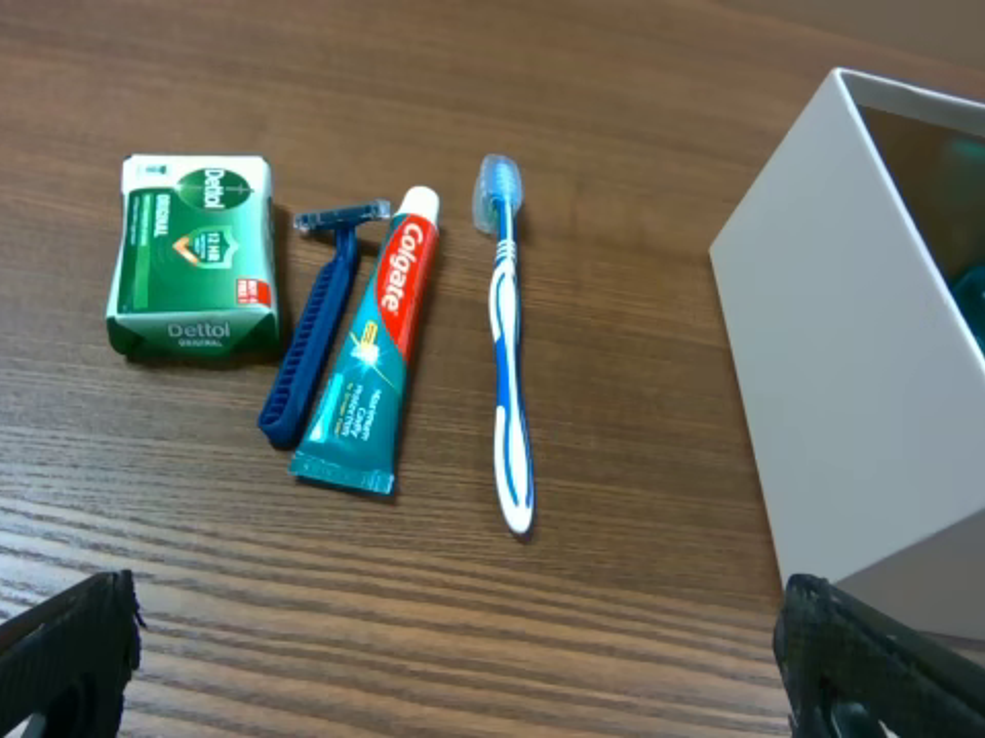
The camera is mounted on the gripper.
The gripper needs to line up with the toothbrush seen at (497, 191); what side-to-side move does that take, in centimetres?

right 1.6

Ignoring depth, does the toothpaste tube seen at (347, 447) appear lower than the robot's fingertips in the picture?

No.

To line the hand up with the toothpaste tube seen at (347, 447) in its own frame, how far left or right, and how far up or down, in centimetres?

left 3.8; down 5.1

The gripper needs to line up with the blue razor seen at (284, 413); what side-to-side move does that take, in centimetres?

left 6.0

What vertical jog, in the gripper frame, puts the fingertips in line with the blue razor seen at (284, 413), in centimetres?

down 4.1

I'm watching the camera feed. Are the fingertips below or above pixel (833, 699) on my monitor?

Above.

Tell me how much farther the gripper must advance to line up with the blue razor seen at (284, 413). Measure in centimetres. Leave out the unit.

12.8

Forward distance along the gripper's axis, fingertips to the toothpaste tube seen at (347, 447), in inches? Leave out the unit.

4.8

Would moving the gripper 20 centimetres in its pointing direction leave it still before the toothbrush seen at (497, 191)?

Yes.

